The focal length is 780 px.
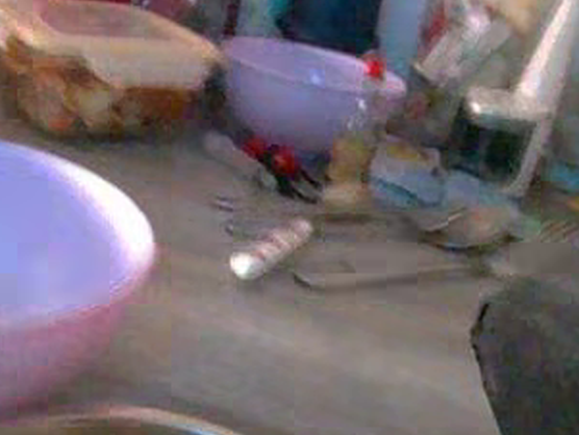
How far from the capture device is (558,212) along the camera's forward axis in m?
0.58

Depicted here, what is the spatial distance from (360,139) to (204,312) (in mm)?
208

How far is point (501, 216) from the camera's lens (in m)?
0.51

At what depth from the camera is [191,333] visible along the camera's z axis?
32.2 centimetres

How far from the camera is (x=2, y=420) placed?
0.699ft

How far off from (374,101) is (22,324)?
0.36m

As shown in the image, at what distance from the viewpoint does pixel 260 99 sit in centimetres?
53.7

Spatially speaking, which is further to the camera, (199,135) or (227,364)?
(199,135)

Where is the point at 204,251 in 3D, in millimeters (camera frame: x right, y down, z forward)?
(-44, 17, 395)

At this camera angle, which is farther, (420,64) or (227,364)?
(420,64)

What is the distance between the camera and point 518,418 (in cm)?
9.1

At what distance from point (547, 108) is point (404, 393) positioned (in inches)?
13.33

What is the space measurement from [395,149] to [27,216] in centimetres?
36.3

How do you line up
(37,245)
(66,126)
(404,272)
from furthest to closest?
(66,126)
(404,272)
(37,245)

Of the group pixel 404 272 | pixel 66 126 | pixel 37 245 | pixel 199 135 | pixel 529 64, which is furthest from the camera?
pixel 529 64

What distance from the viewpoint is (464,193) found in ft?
1.77

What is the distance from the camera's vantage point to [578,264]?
49.7 cm

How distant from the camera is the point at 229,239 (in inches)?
16.27

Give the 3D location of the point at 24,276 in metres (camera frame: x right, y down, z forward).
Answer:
(-0.098, 0.021, 0.277)

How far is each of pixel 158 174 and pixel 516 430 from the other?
0.40m

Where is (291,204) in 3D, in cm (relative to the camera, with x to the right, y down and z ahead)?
(-0.1, -0.8, 47.7)

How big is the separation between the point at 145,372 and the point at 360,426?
0.08 meters

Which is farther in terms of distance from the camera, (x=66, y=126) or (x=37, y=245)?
(x=66, y=126)
